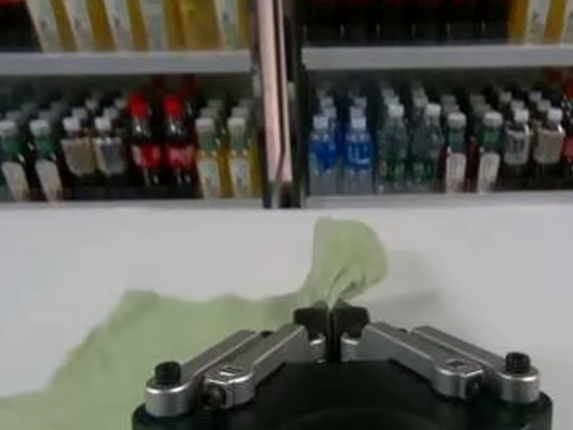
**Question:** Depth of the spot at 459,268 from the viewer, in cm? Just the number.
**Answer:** 29.0

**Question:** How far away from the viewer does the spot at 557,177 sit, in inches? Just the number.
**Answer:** 45.7

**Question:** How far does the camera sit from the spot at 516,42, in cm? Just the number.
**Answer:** 106.1

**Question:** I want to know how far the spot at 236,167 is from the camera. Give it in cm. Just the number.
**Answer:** 121.1

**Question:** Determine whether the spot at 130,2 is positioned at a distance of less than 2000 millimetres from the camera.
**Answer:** Yes

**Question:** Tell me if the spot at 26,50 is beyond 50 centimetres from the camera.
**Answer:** Yes

